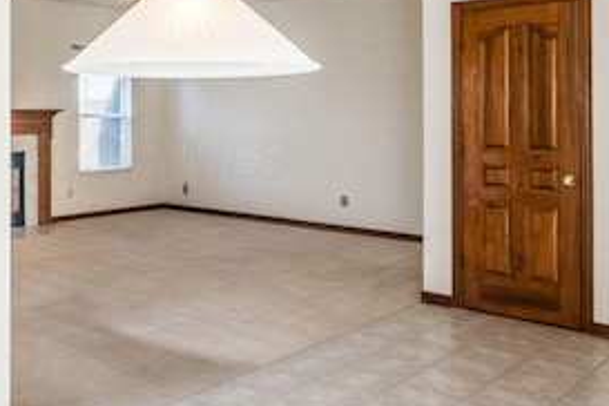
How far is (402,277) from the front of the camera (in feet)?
20.1

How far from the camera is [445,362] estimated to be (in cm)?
406

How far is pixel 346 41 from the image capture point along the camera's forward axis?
8.16m

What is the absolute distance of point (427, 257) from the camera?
5.32 m

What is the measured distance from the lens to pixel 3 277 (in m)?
2.40

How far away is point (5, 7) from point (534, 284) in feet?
12.4

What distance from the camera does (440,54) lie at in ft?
16.9

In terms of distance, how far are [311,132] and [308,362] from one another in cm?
492

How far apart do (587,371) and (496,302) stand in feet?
3.31

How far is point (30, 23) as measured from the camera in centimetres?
770

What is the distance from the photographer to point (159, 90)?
9628 millimetres

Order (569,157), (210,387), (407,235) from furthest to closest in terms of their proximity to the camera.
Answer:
(407,235)
(569,157)
(210,387)

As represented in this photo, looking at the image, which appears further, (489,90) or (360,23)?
(360,23)

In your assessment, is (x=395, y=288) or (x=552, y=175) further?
(x=395, y=288)

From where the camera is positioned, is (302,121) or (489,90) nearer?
(489,90)

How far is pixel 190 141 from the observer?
9.53 metres

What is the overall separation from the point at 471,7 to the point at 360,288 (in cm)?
218

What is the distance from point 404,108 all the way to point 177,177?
11.2 feet

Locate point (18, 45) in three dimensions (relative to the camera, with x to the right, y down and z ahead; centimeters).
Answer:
(-329, -183, 759)

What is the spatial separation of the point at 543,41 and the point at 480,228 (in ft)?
4.15

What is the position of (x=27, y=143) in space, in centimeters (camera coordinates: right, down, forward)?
(-313, -66, 751)

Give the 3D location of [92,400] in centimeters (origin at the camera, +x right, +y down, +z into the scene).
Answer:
(-98, 92, 318)

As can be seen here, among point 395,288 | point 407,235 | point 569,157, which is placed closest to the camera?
point 569,157
